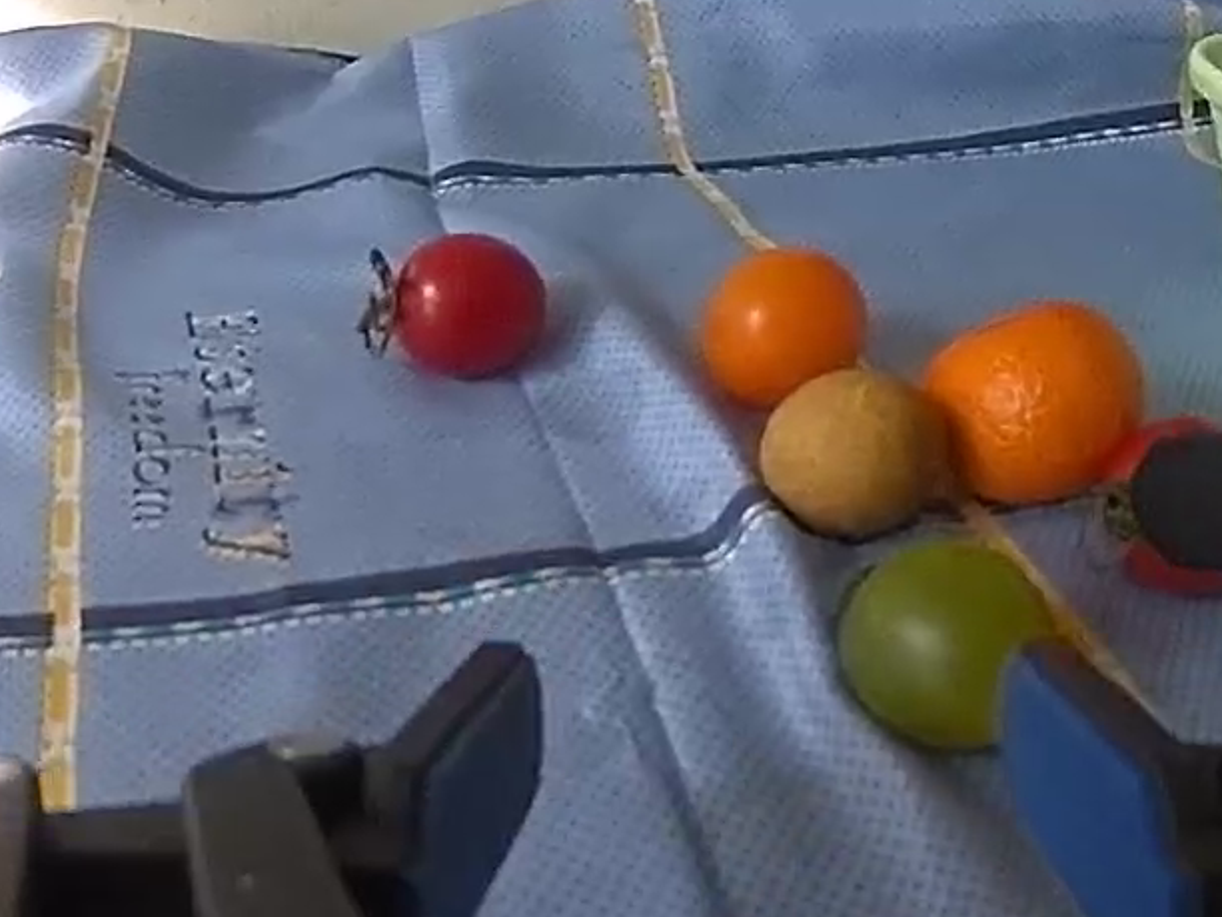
Query: Is the strip of image to the left of the green fruit at (x=929, y=636) narrower than the strip to its right? Format: JSON
Result: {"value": "no"}
Query: Looking from the camera, where would a wedge on the green fruit at (x=929, y=636) stop it from drifting sideways into the red tomato at (x=462, y=302), left or right? Format: JSON
Result: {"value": "left"}
Query: If the brown fruit at (x=851, y=448) should be pushed away from the red tomato at (x=462, y=302), do the fingers go on its right or left side in the camera image? Format: JSON
Result: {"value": "left"}
Query: Using screen coordinates where y increases downward, is the dy needed to move a cursor from the green fruit at (x=929, y=636) to the brown fruit at (x=851, y=448) negative or positive? Format: JSON
Result: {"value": "negative"}
